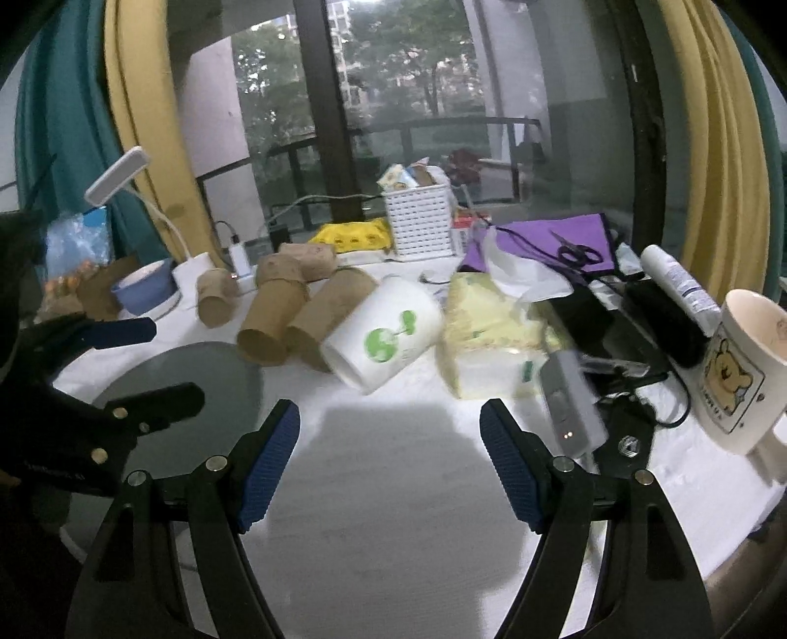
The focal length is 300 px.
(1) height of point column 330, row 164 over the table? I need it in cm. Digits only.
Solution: 17.8
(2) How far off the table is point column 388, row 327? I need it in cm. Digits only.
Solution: 5.0
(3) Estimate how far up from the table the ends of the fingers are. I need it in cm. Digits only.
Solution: 6.9
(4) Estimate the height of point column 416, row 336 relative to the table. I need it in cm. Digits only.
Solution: 3.5
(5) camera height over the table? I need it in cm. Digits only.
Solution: 16.6
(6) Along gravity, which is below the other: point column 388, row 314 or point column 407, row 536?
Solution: point column 407, row 536
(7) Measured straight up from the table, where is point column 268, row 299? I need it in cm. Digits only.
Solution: 5.4
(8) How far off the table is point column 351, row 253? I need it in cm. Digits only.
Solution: 2.0
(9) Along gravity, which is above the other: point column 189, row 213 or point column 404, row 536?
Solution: point column 189, row 213
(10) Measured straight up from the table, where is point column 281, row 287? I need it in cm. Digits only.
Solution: 5.8
